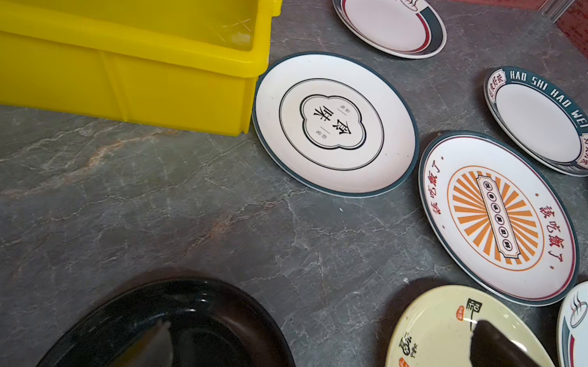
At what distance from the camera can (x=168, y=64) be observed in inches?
8.45

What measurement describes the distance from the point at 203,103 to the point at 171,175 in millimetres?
63

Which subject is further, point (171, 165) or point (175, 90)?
point (171, 165)

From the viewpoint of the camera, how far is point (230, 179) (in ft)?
0.90

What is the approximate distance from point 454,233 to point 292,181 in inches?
6.44

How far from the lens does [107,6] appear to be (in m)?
0.33

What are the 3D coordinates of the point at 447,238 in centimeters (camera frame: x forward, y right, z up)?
(27.2, 14.2, -4.7)

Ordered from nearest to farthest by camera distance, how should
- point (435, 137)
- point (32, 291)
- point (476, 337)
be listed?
point (476, 337)
point (32, 291)
point (435, 137)

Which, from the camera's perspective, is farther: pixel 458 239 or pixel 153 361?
pixel 458 239

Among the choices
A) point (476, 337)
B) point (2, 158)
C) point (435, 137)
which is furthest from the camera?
point (435, 137)

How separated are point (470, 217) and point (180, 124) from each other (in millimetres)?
293

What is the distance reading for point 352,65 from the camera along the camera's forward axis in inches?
14.10

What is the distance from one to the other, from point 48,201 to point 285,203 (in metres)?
0.17

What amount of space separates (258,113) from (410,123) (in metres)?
0.17

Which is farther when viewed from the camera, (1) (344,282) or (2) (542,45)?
(2) (542,45)

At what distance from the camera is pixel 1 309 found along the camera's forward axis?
0.679 ft

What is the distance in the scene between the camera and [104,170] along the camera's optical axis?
258mm

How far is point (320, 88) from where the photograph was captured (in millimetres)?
343

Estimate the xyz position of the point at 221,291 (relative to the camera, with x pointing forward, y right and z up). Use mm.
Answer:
(216, -48, -68)

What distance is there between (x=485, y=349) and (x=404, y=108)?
0.964 feet

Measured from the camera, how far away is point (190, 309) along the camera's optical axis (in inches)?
8.33

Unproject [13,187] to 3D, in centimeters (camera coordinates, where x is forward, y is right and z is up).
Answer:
(24.1, -20.1, -0.2)

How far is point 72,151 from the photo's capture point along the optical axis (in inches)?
10.25
